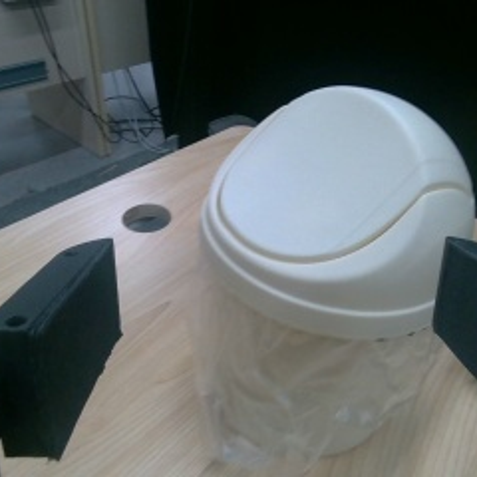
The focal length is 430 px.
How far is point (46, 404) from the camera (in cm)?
6.7
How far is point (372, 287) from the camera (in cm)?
16.9
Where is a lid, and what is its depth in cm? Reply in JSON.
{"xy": [342, 175], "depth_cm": 18.5}
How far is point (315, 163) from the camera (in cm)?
19.4
